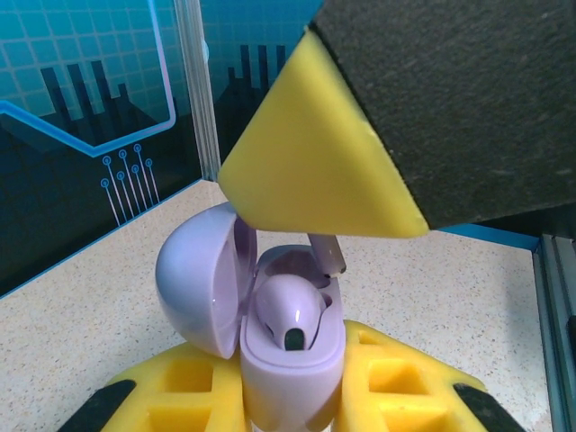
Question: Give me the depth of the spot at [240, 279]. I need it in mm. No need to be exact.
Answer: about 74 mm

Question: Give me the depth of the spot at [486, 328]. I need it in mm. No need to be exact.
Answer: about 441 mm

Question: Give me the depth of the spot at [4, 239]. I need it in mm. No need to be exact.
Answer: about 536 mm

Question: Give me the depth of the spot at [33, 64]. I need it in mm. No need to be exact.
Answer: about 521 mm

